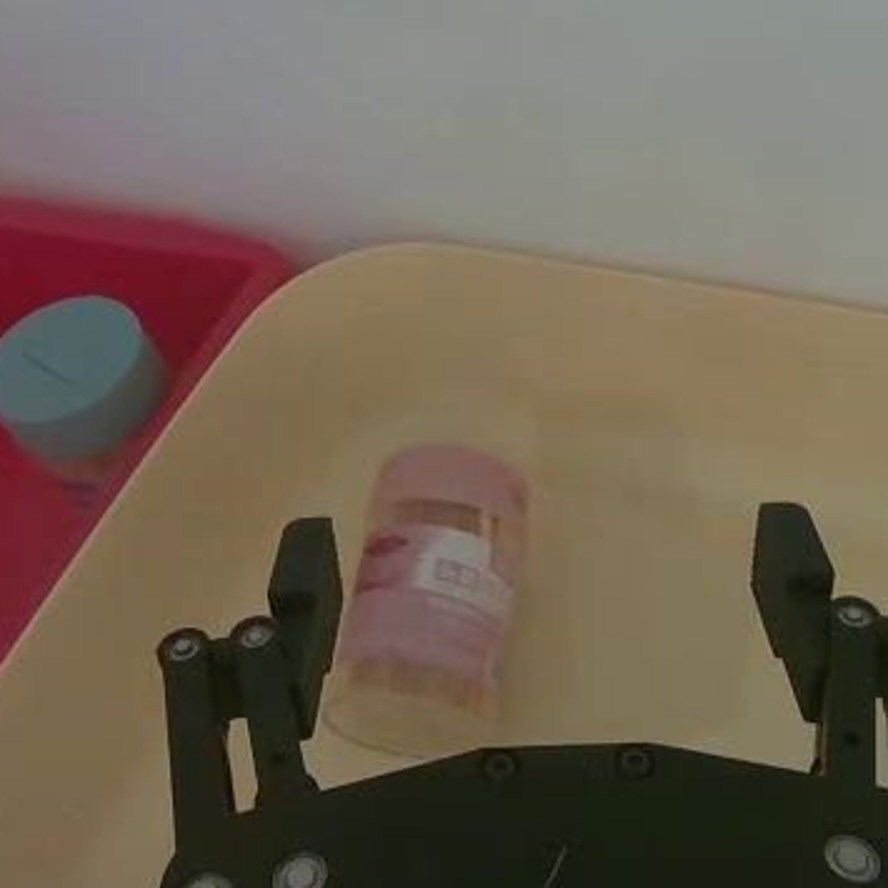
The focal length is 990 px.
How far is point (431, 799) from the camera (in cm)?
11.1
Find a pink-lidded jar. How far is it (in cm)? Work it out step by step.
Pixel: (444, 539)
Edge pixels: (403, 754), (465, 445)
Size in pixels = √((465 − 403)² + (754 − 445)²) = 315 px
Physical size ≈ 9.0 cm
Distance = focal length × physical size / size in pixels = 990 × 9.0 / 315 = 28.3 cm
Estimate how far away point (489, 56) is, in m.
0.273
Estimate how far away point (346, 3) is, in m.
0.279
